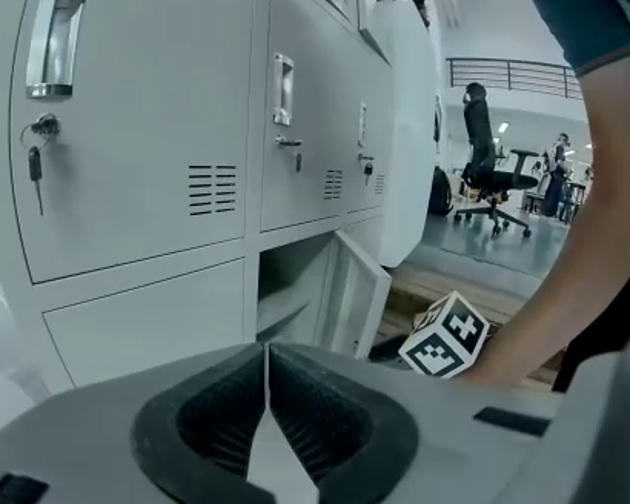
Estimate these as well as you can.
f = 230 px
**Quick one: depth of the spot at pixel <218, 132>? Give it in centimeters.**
24.3cm

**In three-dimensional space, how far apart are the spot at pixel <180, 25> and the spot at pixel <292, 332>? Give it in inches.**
24.1in

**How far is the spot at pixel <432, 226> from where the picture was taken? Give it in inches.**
71.2in

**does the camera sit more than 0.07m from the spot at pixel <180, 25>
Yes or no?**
Yes

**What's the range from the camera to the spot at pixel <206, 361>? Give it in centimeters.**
8.1cm

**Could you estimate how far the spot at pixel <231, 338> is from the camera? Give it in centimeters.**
37.1cm

